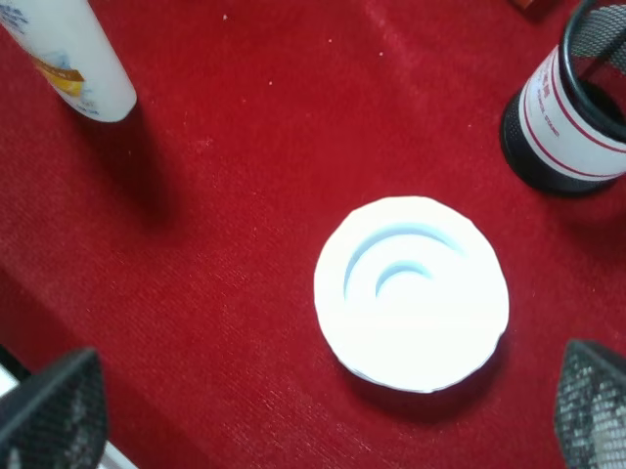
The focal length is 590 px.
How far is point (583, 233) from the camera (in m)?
0.365
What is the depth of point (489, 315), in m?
0.312
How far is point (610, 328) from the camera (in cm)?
35.0
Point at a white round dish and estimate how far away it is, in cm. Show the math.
Location: (410, 292)
Opposite edges: (368, 205), (451, 385)
Size in pixels = √((451 - 368)² + (385 - 205)²) = 198 px
Physical size ≈ 10.2 cm
Depth = focal length × physical size / size in pixels = 590 × 10.2 / 198 = 30.4 cm
